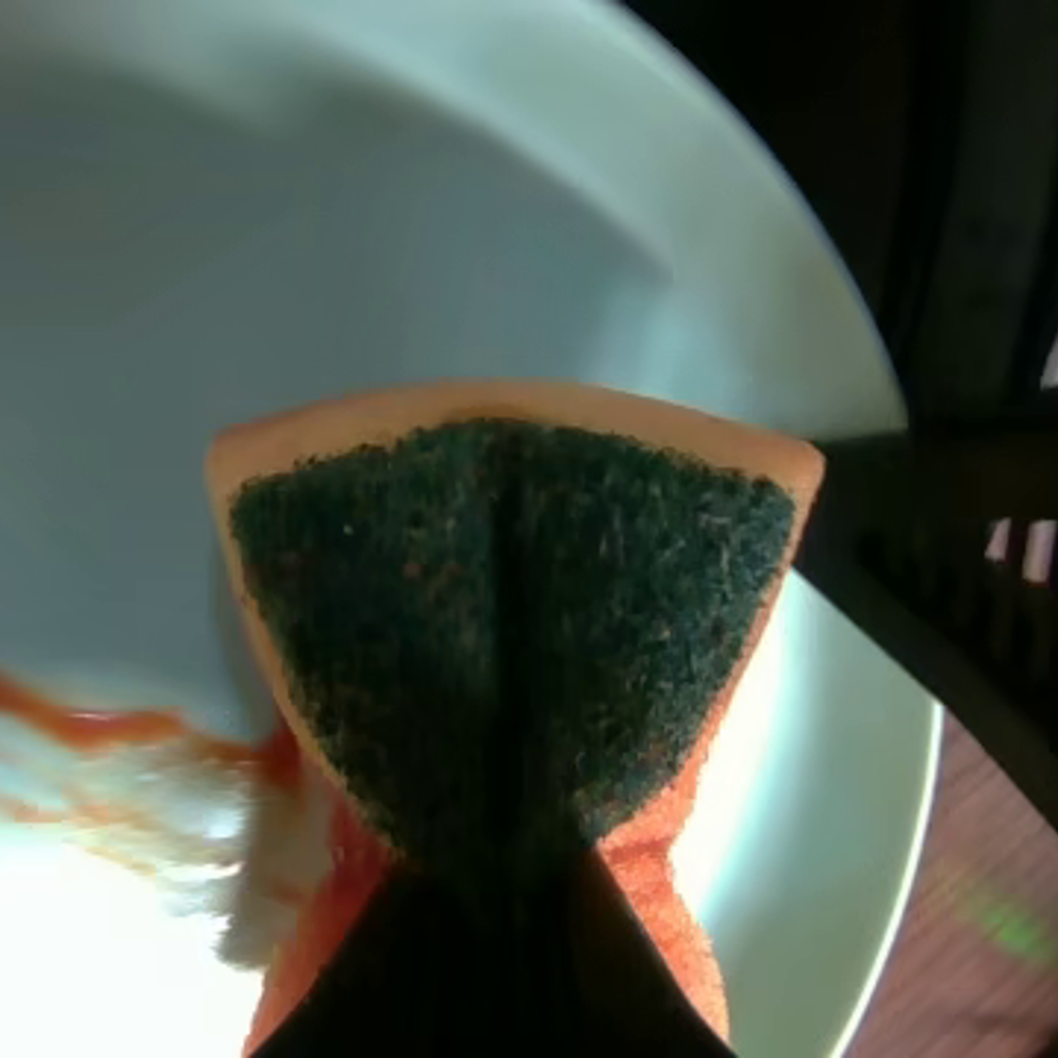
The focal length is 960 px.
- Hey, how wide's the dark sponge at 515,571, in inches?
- Probably around 1.7in.
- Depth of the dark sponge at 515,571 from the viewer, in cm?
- The camera is 7.6cm from the dark sponge at 515,571.
